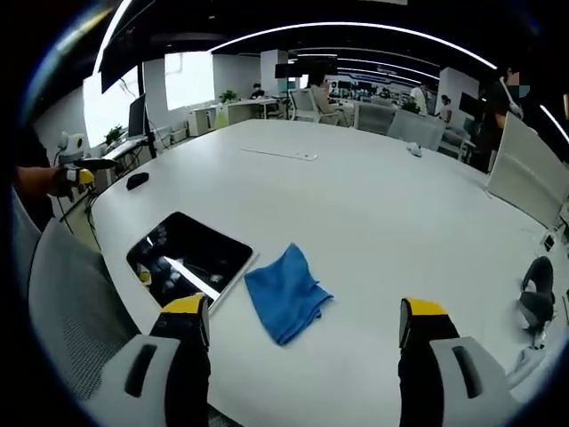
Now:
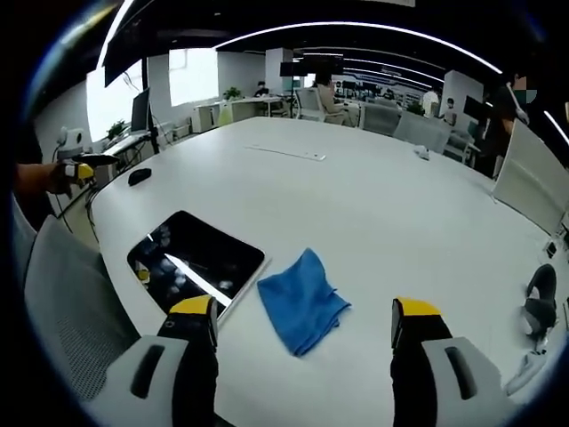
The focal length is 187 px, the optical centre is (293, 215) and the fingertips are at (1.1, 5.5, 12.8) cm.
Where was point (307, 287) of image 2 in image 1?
[289, 279]
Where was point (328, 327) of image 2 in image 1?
[310, 317]
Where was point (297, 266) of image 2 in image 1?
[282, 260]
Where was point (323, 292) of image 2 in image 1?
[305, 284]
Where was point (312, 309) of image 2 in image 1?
[294, 299]
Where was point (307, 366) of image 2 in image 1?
[289, 356]
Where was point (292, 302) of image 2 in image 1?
[276, 293]
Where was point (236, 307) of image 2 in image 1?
[224, 299]
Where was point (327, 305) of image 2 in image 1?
[309, 296]
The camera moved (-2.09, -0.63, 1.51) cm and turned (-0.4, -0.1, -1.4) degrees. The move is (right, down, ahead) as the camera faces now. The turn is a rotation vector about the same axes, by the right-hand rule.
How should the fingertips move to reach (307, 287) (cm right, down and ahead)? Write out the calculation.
In image 1: (289, 279)
Lens distortion: small
Corrected for the turn = (289, 279) rotated by (0.4, 0.1, 1.4) degrees = (288, 277)
Parallax in x = 288 - 307 = -19 px
Pixels from centre = 288 - 293 = -5 px
Depth = (focal length · move right - pixels from centre · move ahead) / parallax = (187 · (-2.09) - (-5) · 1.51) / (-19) = (-390.83 - (-7.55)) / (-19) = -383.28 / (-19) = 20.2 cm
Right of the camera ≈ 1.6 cm
Down from the camera ≈ 8.3 cm
From the fingertips = (right, down, depth) - fingertips = (1.6, 8.3, 20.2) - (1.1, 5.5, 12.8) = (0.5, 2.8, 7.4) cm
Between the fingers? no
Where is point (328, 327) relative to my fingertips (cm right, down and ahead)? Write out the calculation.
In image 1: (310, 317)
Lens distortion: too large to triangulate
Estimated depth ≈ 17.7 cm
Right of the camera ≈ 3.9 cm
Down from the camera ≈ 12.4 cm
From the fingertips = (right, down, depth) - fingertips = (3.9, 12.4, 17.7) - (1.1, 5.5, 12.8) = (2.8, 6.9, 4.9) cm
Between the fingers? no
